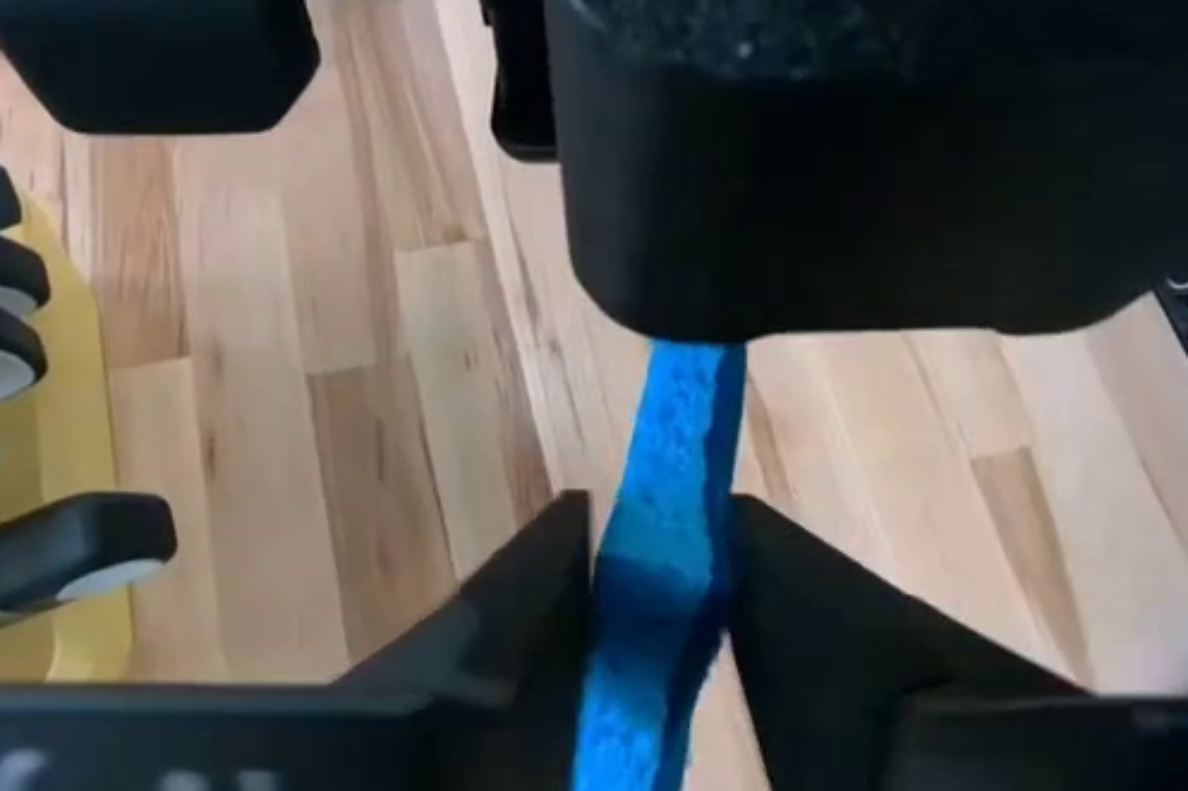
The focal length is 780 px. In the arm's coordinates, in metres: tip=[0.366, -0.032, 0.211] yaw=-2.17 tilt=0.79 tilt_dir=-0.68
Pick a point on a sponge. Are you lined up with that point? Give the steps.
Sponge: at (664, 538)
Going straight down, the gripper lands at: (670, 534)
Error right in the picture ≈ -0.002 m
Error up in the picture ≈ -0.004 m
Picture right, in the arm's axes = (cos(yaw), sin(yaw)) = (cos(-2.17), sin(-2.17)) = (-0.564, -0.826)
Picture up, in the arm's axes = (-sin(yaw), cos(yaw)) = (0.826, -0.564)
Move = error right × picture right + error up × picture up = -0.002 × (-0.564, -0.826) + (-0.004) × (0.826, -0.564) = (-0.002, 0.004) m
Target = tip + move = (0.366, -0.032) + (-0.002, 0.004) = (0.364, -0.028) m
Length of the move = √((-0.002)² + 0.004²) = 0.004 m
Lined up (within 0.02 m)? 0.004 < 0.02, so yes
